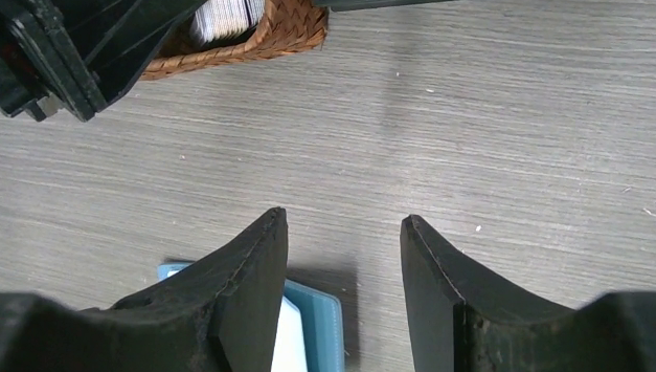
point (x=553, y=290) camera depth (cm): 28.0
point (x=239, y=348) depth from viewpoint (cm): 8.6
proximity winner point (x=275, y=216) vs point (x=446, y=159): point (x=275, y=216)
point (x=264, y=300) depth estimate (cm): 11.0
